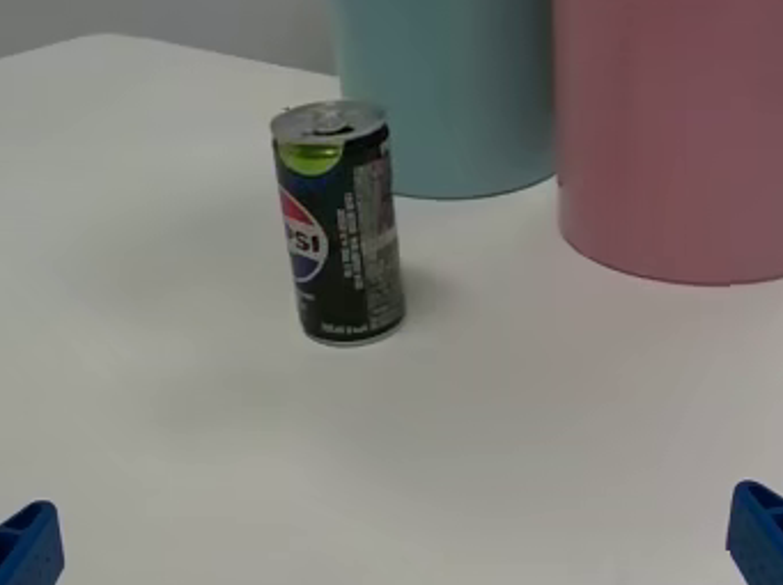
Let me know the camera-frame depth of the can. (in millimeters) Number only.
384
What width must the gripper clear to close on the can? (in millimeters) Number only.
50
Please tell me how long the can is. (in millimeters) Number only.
113
